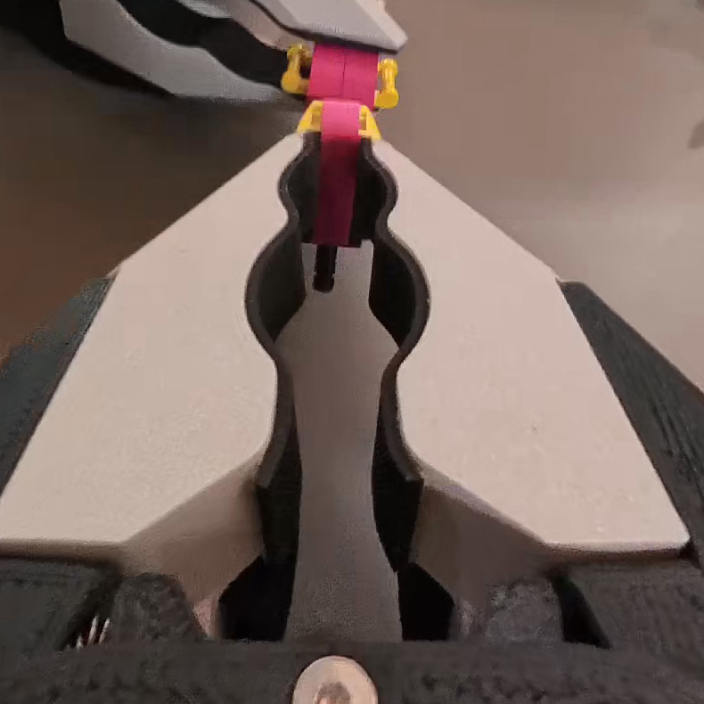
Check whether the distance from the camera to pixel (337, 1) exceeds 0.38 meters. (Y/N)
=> N.
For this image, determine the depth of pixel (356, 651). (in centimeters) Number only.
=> 5.9
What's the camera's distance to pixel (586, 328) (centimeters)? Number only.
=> 8.9
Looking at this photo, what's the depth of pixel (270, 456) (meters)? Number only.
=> 0.076
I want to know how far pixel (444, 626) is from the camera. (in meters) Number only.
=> 0.165
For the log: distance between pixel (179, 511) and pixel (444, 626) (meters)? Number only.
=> 0.108
